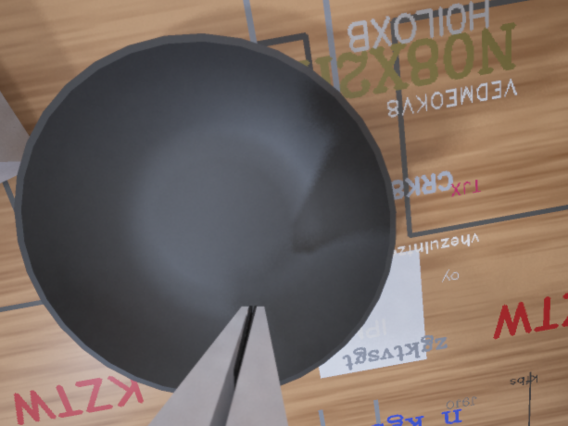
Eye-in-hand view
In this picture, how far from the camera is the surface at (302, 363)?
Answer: ~0.142 metres
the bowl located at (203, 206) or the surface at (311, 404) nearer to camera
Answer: The bowl located at (203, 206)
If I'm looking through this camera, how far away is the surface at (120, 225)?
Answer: ~0.144 metres
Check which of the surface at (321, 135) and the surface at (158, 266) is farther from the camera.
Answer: The surface at (158, 266)
